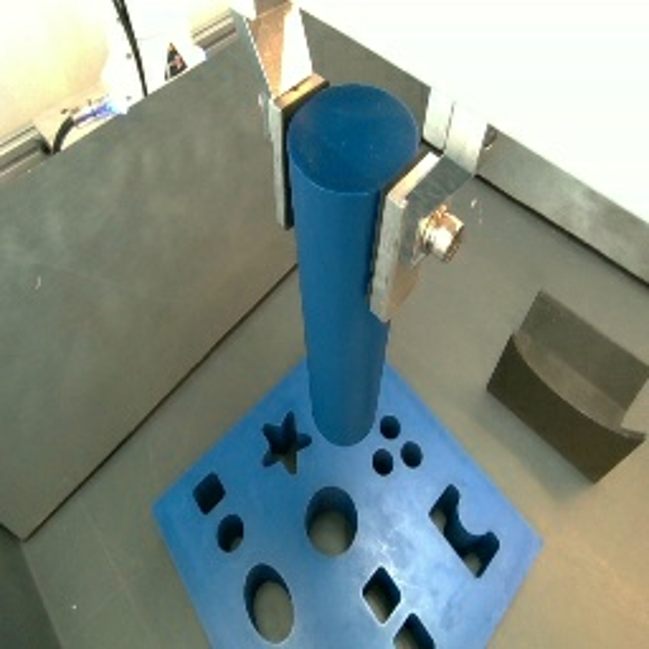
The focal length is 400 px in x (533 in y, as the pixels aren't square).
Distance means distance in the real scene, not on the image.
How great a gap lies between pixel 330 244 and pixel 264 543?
24.3 cm

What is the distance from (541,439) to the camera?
1.310ft

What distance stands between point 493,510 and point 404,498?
7.2 centimetres

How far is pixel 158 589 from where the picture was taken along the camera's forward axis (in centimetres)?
34.6

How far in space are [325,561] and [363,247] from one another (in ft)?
0.780

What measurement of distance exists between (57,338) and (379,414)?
0.999 feet

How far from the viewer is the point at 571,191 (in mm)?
499

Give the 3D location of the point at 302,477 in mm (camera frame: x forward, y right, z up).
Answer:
(338, -12, -96)

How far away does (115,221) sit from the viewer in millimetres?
393

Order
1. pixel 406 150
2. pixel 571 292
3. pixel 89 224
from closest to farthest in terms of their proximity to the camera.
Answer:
1. pixel 406 150
2. pixel 89 224
3. pixel 571 292

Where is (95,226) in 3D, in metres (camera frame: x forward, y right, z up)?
(0.383, -0.216, 0.073)

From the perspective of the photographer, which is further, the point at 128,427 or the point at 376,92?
the point at 128,427

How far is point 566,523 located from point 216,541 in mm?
315

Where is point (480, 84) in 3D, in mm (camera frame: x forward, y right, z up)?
(74, 31, 34)

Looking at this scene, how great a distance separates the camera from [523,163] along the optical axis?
1.731ft

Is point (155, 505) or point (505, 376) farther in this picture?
point (505, 376)

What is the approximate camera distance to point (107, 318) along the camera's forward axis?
0.391m

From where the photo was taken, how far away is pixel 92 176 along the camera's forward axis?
381 millimetres

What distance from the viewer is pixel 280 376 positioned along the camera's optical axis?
438mm

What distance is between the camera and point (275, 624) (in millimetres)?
332

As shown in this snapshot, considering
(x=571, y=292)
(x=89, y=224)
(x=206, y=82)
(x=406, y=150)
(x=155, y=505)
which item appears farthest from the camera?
(x=571, y=292)
